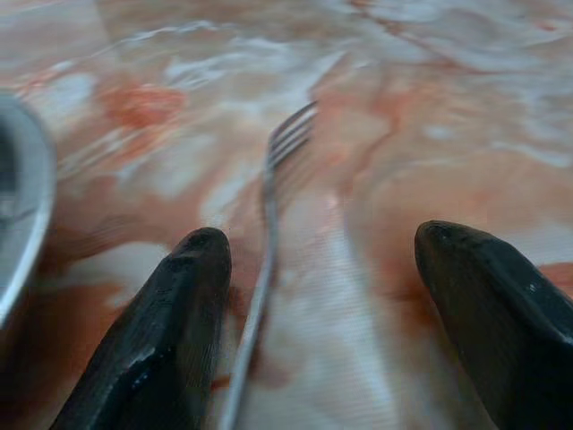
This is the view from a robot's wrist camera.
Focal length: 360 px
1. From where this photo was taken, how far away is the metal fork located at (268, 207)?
141 mm.
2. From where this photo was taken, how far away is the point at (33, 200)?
82 mm.
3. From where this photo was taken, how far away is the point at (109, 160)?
165 mm.
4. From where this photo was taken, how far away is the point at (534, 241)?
126 mm.
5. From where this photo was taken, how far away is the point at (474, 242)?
78 mm.
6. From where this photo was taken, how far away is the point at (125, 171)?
160 mm.
